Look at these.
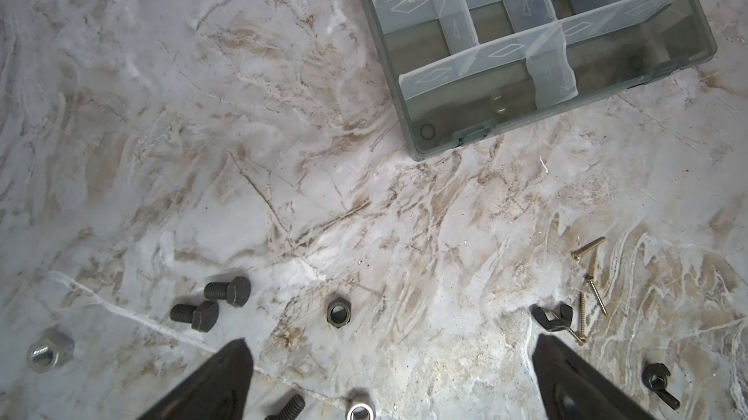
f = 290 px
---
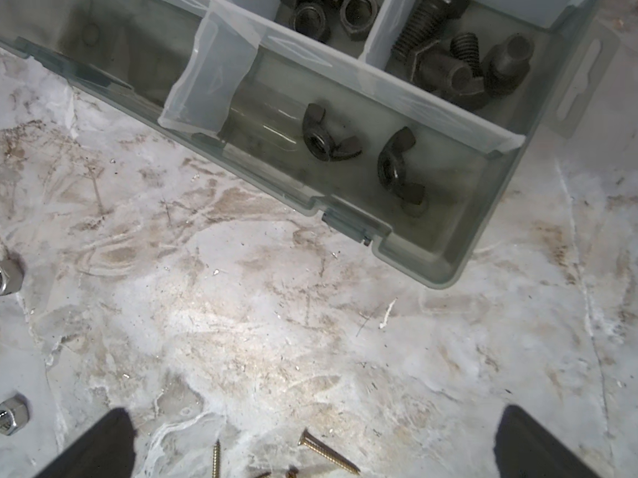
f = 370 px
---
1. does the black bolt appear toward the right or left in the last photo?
right
